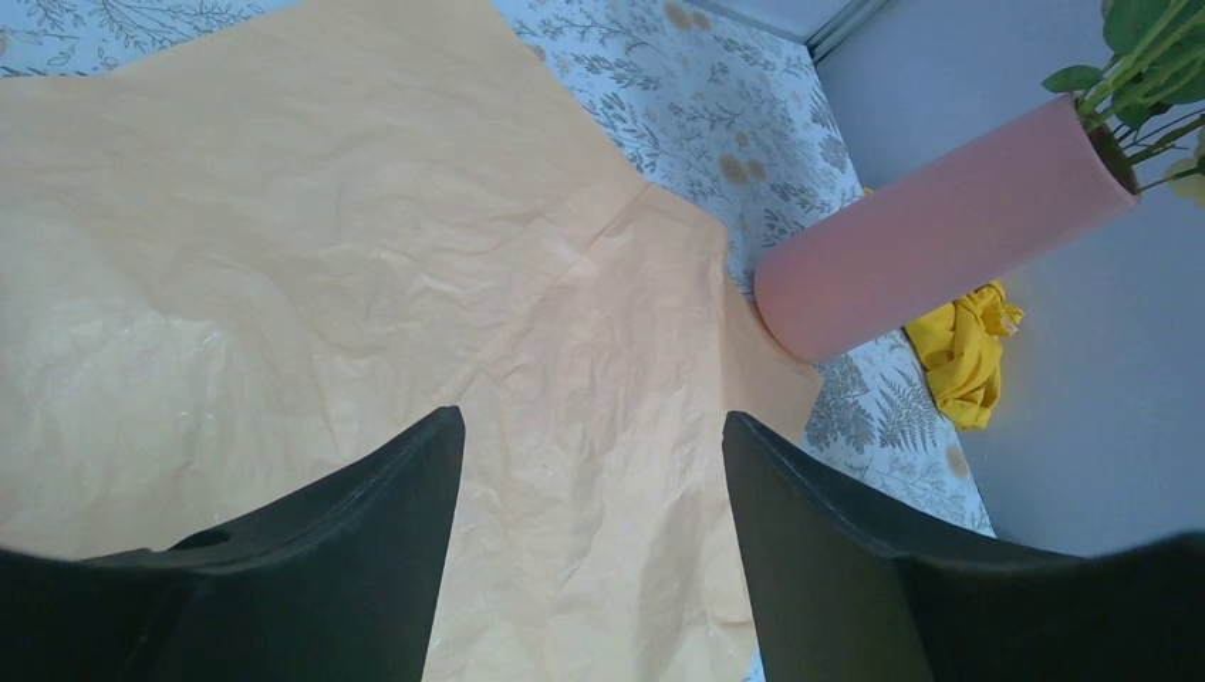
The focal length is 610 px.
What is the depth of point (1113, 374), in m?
0.65
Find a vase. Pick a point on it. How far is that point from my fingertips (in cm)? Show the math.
Where the fingertips would meet: at (596, 425), depth: about 14.9 cm
Vase: at (1022, 188), depth: about 40.6 cm
Forward = object depth - fingertip depth = 40.6 - 14.9 = 25.7 cm
Right of the fingertips: about 28.2 cm
Down from the fingertips: about -12.6 cm
Distance = sqrt(forward^2 + right^2 + down^2) = sqrt(25.7^2 + 28.2^2 + (-12.6)^2) = 40.2 cm
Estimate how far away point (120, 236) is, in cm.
31.6
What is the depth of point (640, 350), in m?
0.46
